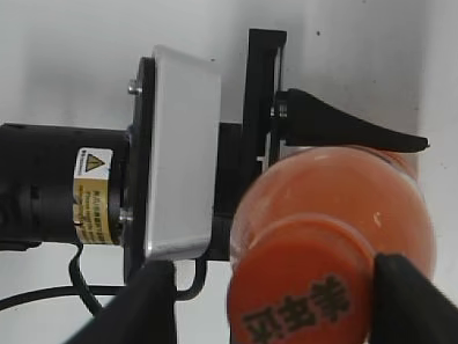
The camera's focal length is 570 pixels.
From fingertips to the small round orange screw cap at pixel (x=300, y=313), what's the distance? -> 13 mm
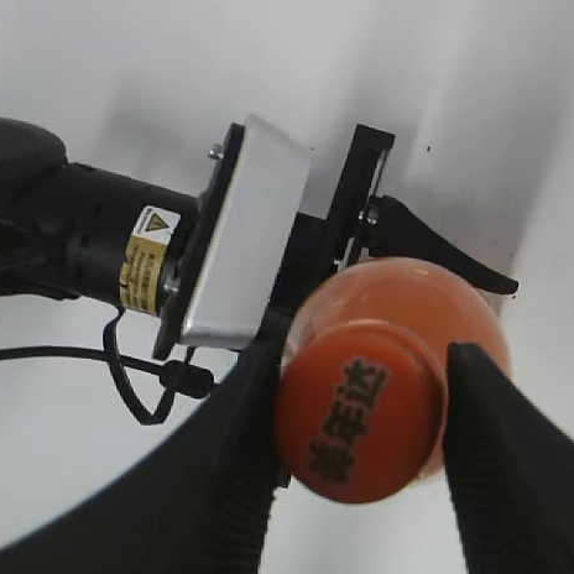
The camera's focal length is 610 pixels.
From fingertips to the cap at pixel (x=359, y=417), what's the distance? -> 16 mm
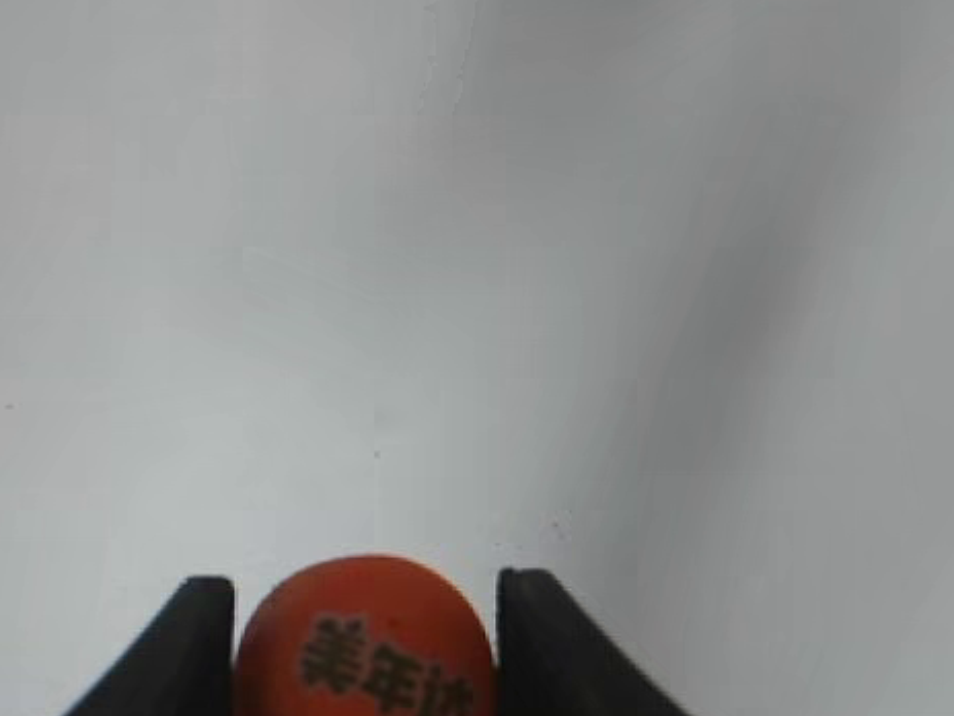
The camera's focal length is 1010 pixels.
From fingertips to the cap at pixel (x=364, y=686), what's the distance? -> 17 mm
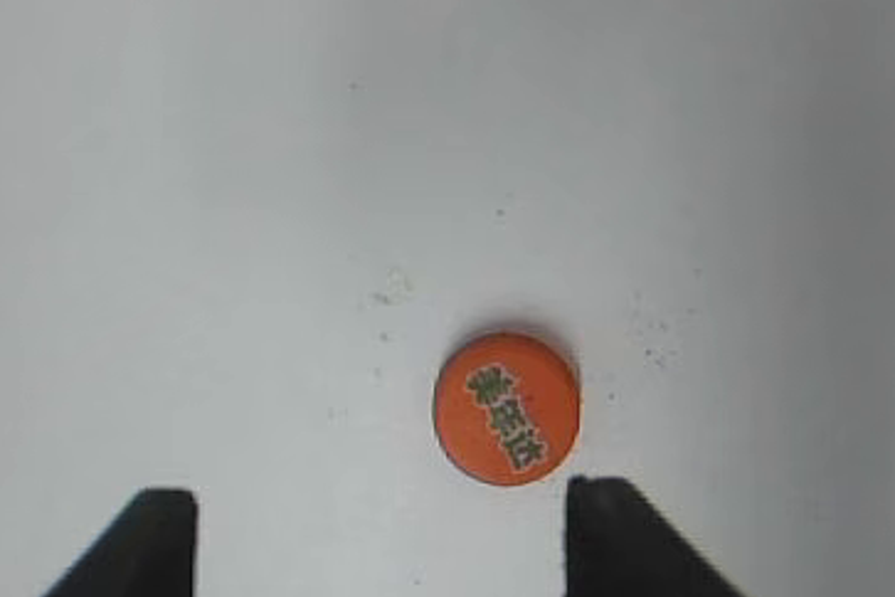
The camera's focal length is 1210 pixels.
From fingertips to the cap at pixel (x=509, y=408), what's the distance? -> 118 mm
